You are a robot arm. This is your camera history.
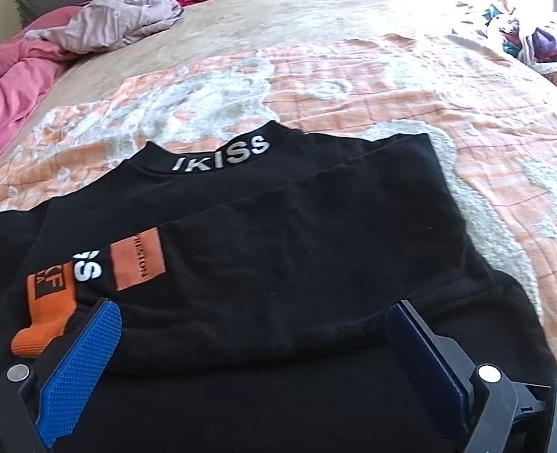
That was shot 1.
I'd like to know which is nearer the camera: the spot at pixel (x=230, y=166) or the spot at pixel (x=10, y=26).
the spot at pixel (x=230, y=166)
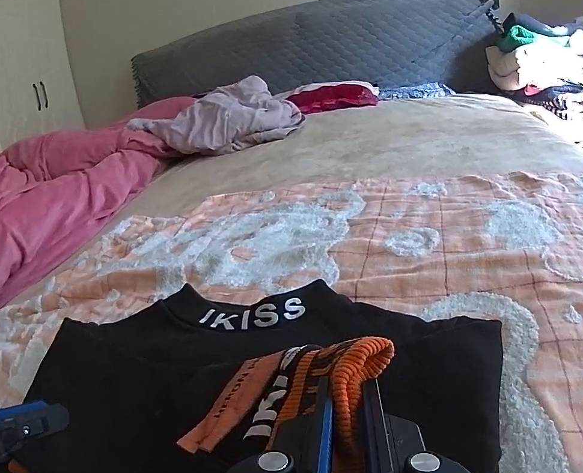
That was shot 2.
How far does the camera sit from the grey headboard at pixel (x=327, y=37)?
about 71.7 in
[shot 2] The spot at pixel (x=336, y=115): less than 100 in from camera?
yes
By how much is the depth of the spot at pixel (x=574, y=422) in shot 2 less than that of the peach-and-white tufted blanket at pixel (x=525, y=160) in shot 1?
4.5 in
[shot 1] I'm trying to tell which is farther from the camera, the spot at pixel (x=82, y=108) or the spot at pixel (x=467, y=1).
the spot at pixel (x=467, y=1)
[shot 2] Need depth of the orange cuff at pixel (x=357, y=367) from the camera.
about 4.3 in
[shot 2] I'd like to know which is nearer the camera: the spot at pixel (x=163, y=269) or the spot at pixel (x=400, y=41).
the spot at pixel (x=163, y=269)
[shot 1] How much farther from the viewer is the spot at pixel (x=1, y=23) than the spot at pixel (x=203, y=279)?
about 47.2 in
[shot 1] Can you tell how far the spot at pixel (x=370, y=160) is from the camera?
about 10.6 in
